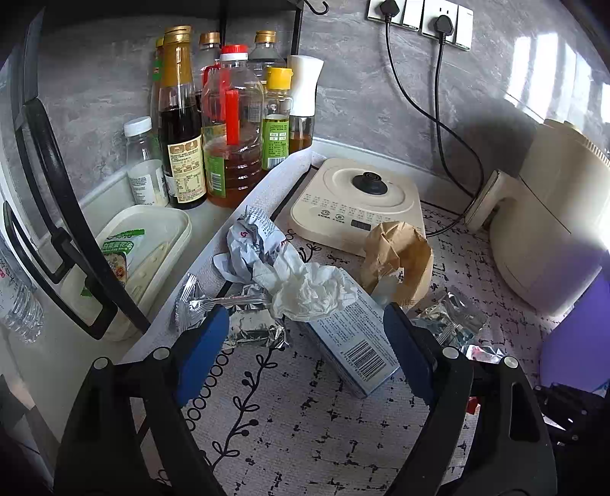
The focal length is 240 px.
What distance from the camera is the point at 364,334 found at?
17.5 cm

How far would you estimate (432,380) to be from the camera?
6.0cm

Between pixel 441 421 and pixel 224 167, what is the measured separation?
0.996ft

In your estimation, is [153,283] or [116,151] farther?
[116,151]

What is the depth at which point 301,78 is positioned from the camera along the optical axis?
29.0 centimetres

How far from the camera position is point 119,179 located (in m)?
0.259

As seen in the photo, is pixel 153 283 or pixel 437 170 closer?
pixel 153 283

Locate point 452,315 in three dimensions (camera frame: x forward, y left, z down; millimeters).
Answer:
(186, -142, 68)

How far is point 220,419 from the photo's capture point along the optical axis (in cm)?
13.0

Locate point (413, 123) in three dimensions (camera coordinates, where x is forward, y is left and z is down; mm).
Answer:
(342, -192, -214)

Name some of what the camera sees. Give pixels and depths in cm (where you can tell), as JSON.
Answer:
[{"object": "crumpled white tissue", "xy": [311, 290], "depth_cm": 17.6}, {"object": "silver foil wrapper", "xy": [244, 322], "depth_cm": 16.8}, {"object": "white lidded tub", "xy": [145, 256], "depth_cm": 21.2}, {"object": "cream induction cooker", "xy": [357, 202], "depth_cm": 30.8}, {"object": "brown paper bag", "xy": [397, 258], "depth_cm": 20.8}, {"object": "cream air fryer", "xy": [549, 225]}]

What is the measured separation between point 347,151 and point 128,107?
38.5 centimetres

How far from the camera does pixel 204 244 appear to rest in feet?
0.852

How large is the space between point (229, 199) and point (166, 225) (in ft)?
0.309

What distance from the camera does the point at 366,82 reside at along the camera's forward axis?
32.2cm

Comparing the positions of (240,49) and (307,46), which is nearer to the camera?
(240,49)

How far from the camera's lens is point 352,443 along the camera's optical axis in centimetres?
12.5

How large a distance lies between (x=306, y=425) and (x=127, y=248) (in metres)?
0.233
